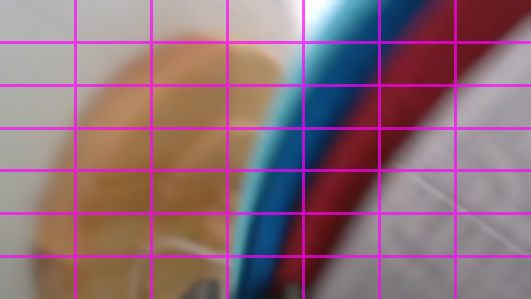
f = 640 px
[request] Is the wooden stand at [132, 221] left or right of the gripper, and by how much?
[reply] 4.9 cm to the left
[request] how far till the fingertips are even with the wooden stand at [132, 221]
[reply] 7.3 cm
